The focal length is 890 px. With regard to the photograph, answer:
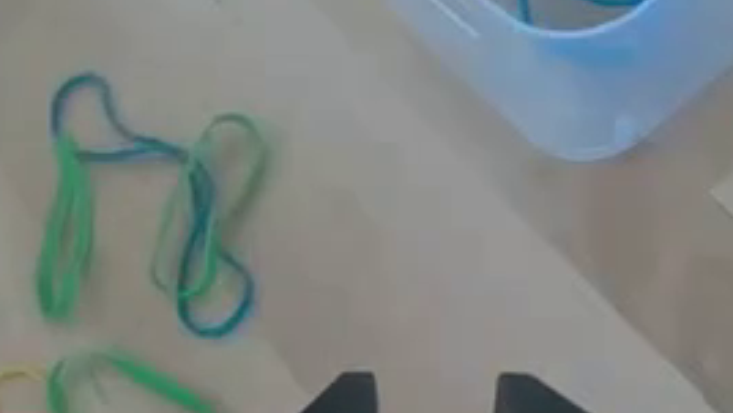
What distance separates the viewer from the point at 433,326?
28.9 centimetres

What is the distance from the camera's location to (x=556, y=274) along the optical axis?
0.287 metres

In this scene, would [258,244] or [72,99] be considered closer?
[258,244]

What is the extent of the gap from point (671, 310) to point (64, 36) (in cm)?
27.7

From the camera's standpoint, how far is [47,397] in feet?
1.019

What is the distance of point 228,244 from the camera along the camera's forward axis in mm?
323

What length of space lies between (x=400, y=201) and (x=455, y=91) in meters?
0.048

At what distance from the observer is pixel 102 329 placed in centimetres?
31.9

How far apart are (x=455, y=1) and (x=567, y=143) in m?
0.068

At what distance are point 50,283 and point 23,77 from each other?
0.343 feet

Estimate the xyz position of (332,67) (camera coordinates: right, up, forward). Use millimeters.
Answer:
(-13, 53, 349)

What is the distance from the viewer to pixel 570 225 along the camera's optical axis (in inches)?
11.56

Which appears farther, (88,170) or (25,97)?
(25,97)

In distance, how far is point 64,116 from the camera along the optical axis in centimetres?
37.1

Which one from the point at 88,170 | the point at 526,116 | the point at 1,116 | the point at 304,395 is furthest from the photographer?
the point at 1,116

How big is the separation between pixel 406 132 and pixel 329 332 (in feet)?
0.260

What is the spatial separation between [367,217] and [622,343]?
9.6 centimetres

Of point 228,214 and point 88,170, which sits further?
point 88,170

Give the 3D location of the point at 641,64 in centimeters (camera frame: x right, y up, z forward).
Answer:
(7.8, 4.0, 26.0)

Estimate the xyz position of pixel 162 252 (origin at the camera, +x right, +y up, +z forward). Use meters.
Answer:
(-0.076, -0.018, 0.328)

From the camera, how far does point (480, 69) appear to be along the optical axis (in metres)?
0.321

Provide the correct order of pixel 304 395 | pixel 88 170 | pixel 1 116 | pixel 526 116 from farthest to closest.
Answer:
pixel 1 116 → pixel 88 170 → pixel 526 116 → pixel 304 395

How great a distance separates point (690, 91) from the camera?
11.97 inches
